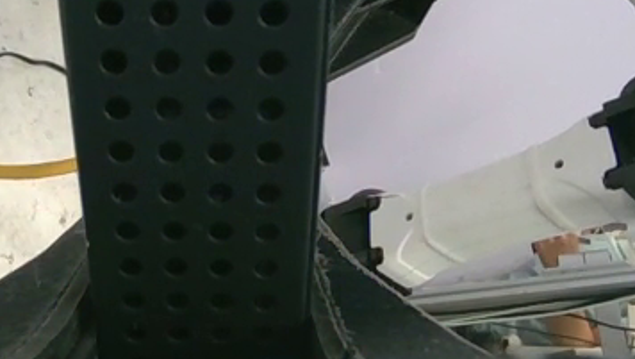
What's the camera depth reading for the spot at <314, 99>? About 7.7cm.
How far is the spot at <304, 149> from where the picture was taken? About 8.0cm.
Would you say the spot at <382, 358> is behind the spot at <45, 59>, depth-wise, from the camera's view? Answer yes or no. No.
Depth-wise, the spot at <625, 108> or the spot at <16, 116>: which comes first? The spot at <16, 116>.
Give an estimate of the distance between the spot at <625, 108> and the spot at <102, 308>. About 48.4cm.
